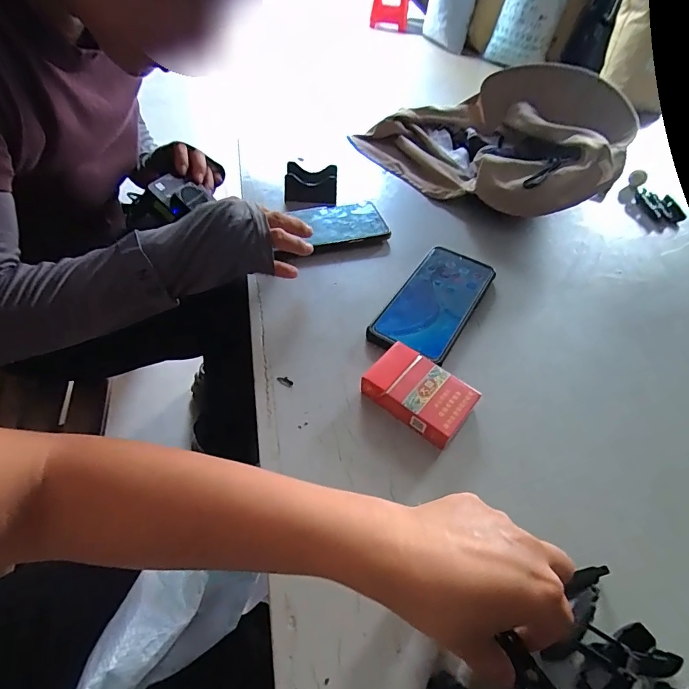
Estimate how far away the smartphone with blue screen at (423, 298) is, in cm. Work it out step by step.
Opposite edges: (447, 248), (386, 349)
Real span ≈ 12.5 cm
Span in pixels = √((447 − 386)² + (349 − 248)²) = 118 px
Focal length ≈ 420 px
Depth = focal length × real span ÷ span in pixels = 420 × 12.5 ÷ 118 = 44.5 cm
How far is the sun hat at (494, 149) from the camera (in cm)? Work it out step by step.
Opposite edges: (404, 182), (629, 101)
Real span ≈ 34.9 cm
Span in pixels = √((629 − 404)² + (182 − 101)²) = 239 px
Depth = focal length × real span ÷ span in pixels = 420 × 34.9 ÷ 239 = 61.3 cm
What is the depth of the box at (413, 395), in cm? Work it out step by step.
Opposite edges: (375, 362), (463, 423)
Real span ≈ 9.3 cm
Span in pixels = √((463 − 375)² + (423 − 362)²) = 107 px
Depth = focal length × real span ÷ span in pixels = 420 × 9.3 ÷ 107 = 36.5 cm
